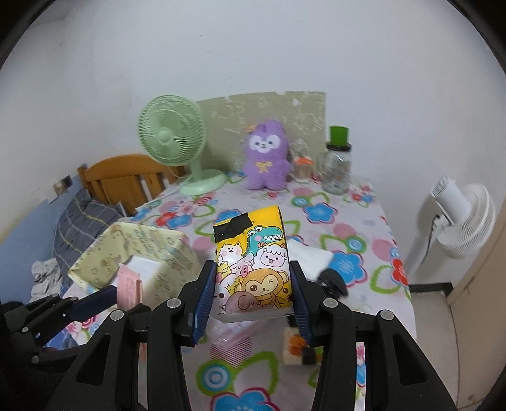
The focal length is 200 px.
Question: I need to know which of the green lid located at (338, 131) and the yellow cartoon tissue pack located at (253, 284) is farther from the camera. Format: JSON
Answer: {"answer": "green lid"}

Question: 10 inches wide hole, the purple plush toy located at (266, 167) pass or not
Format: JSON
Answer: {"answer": true}

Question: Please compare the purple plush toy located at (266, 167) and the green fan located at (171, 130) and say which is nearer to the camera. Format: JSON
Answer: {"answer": "green fan"}

